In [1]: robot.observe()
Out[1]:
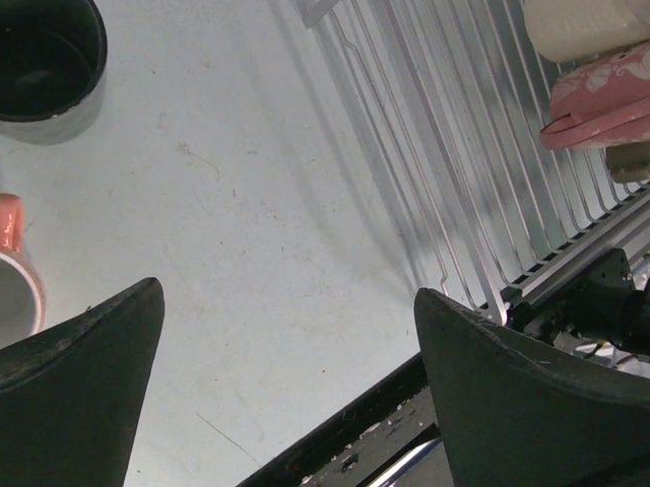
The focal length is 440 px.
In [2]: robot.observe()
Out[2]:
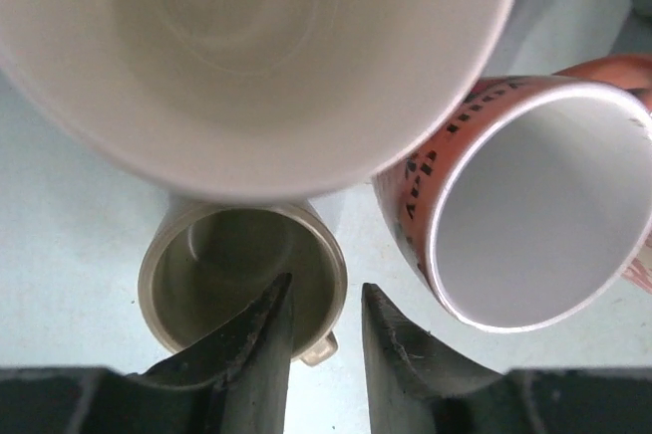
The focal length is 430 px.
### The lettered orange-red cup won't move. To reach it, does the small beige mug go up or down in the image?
Up

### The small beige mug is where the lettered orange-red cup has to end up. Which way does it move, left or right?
Left

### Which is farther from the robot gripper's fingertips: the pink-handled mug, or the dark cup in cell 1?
The pink-handled mug

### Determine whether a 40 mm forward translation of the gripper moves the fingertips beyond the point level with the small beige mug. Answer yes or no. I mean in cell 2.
Yes

